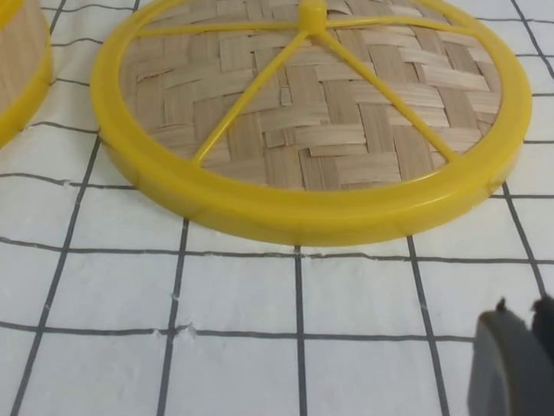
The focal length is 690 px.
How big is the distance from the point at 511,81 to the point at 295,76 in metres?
0.110

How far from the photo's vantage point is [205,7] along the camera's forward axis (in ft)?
1.275

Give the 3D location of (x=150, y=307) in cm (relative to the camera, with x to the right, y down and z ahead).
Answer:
(-4.9, 3.8, 26.5)

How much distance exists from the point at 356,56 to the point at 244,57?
5.5 cm

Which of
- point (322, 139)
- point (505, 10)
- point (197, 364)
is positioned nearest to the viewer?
point (197, 364)

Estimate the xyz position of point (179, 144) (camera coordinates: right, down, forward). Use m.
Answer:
(-0.043, -0.028, 0.306)

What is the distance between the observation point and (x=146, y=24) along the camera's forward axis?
0.384 metres

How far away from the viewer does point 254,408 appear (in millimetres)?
237

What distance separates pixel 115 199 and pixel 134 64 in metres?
0.082

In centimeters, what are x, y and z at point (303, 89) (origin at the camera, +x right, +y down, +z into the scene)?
(1.2, -5.5, 32.0)

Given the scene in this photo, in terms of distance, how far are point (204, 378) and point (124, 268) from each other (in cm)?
6.1

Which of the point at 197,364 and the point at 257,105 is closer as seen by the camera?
the point at 197,364

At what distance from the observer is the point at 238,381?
24.4cm

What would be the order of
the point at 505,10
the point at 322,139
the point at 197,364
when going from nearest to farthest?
the point at 197,364 < the point at 322,139 < the point at 505,10

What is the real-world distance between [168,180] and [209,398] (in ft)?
0.322

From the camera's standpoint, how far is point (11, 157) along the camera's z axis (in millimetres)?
326

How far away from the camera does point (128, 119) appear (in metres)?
0.319

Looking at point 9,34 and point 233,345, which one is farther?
point 9,34

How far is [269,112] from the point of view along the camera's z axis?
31.3 centimetres

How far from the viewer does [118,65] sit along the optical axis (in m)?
0.354

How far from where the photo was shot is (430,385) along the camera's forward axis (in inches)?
9.68

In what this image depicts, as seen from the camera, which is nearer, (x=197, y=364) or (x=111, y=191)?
(x=197, y=364)

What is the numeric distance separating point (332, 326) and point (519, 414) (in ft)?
0.556
